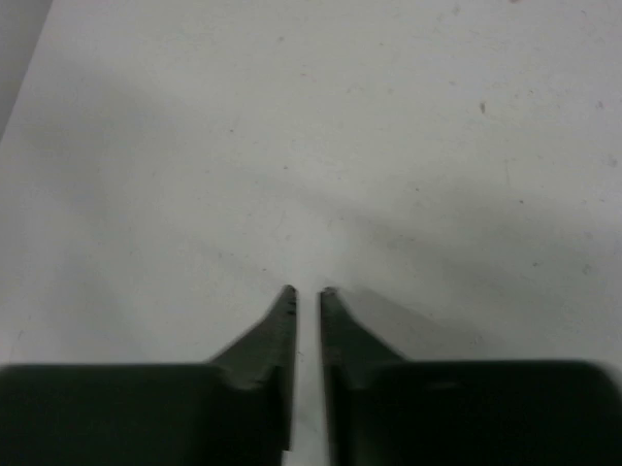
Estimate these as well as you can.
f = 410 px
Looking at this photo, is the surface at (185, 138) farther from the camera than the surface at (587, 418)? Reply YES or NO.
YES
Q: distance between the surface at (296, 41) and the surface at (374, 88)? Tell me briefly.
Just about 6.8 cm.
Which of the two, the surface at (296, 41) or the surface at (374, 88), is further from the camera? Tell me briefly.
I think the surface at (296, 41).
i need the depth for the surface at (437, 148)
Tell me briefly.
16.8 cm.
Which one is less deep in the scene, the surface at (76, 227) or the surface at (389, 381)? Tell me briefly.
The surface at (389, 381) is nearer the lens.
